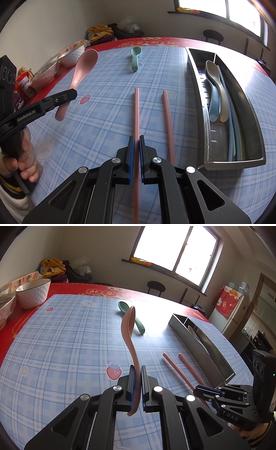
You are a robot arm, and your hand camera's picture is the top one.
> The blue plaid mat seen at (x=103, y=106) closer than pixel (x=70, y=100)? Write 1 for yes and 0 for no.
0
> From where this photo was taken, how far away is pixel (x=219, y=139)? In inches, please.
4 in
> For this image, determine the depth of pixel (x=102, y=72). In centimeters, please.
28 cm
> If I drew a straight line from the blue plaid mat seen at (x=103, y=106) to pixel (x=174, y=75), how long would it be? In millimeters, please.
158 mm
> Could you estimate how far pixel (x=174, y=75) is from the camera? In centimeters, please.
21 cm
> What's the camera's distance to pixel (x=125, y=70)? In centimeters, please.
26 cm
